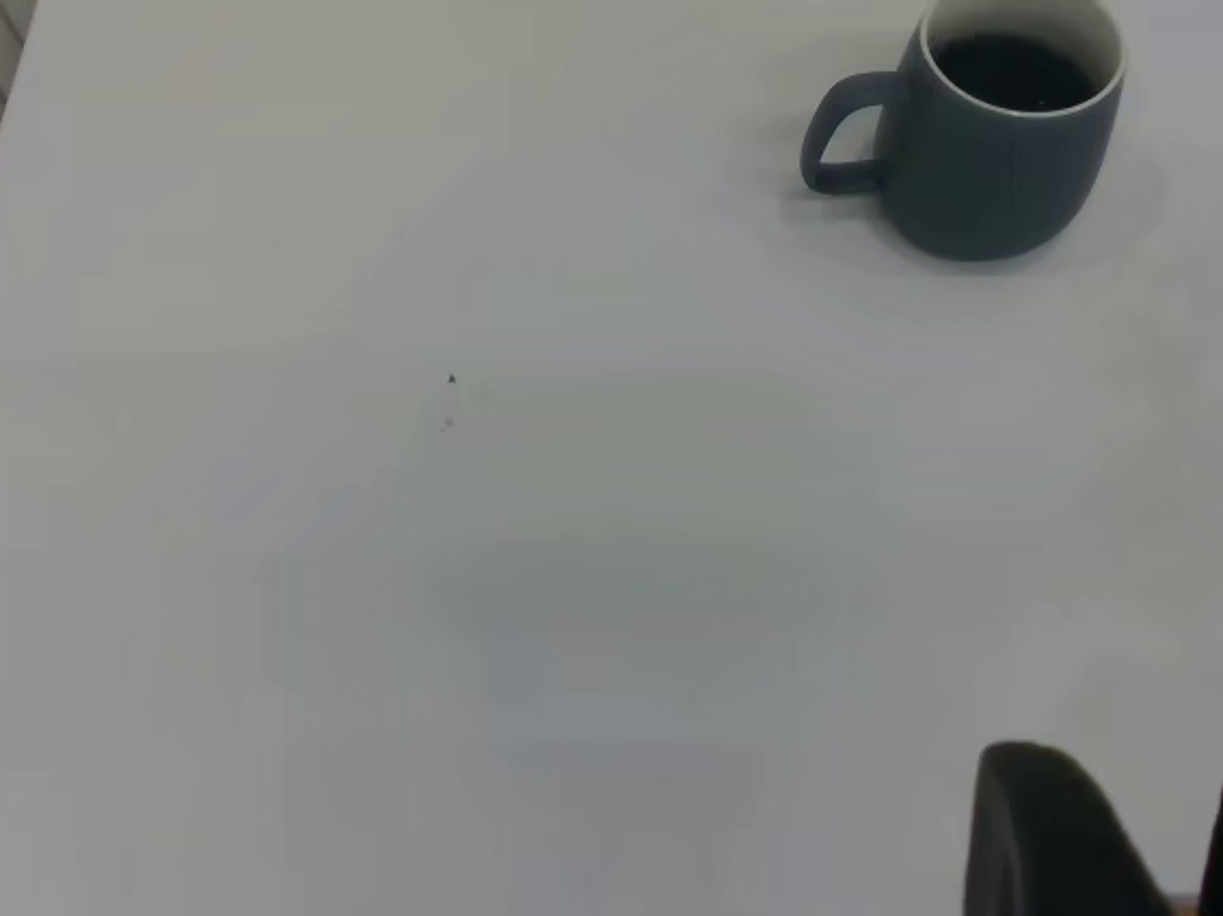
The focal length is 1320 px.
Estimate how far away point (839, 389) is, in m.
0.545
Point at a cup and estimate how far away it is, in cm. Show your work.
Position in the image: (1008, 141)
Edge pixels: (807, 130), (1111, 130)
Span in pixels = 1111 - 807 = 304 px
Real span ~ 11.9 cm
Distance from the camera = focal length * real span / span in pixels = 1320 * 11.9 / 304 = 51.7 cm
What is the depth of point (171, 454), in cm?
53.2
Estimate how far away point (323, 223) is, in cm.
58.3
